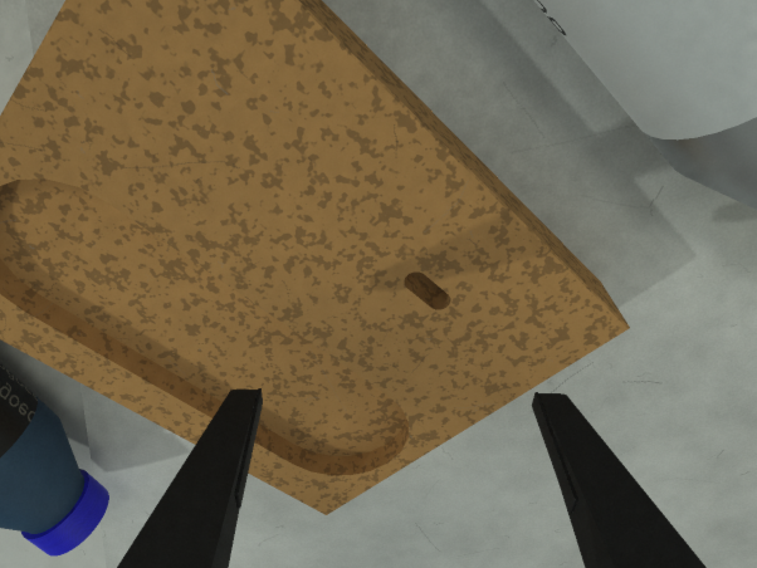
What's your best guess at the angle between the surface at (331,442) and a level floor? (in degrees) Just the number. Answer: 0
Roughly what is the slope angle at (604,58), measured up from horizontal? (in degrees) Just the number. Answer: 67
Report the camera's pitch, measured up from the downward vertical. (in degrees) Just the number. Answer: 35
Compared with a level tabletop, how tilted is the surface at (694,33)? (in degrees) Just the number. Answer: 26
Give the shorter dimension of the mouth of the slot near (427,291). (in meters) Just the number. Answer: 0.007
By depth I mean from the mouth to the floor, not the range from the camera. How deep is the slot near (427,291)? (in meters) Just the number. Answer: 0.009
